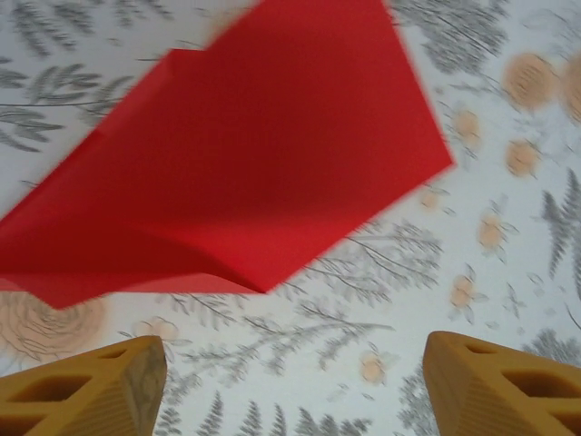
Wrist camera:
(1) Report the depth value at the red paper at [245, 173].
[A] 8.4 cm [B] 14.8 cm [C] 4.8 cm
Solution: B
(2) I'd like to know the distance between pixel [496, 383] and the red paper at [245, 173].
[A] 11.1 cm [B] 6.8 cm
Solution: A
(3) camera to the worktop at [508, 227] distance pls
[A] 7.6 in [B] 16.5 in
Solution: A
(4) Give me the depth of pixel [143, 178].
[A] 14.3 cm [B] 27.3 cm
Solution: A
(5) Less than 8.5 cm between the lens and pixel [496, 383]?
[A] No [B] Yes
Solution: B
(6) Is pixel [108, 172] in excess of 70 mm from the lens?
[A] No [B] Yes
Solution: B
